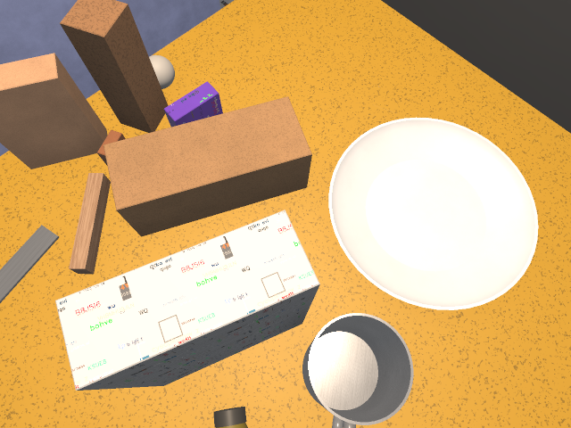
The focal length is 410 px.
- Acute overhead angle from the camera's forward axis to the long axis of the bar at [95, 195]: 3°
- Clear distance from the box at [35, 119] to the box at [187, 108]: 8.1 centimeters
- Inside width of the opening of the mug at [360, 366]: 7.9 centimeters
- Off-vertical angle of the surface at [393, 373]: 1°
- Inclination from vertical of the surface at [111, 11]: 90°
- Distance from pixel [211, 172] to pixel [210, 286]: 18.6 centimeters
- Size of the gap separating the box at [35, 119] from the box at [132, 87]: 1.9 centimeters
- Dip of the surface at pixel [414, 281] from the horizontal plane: 24°
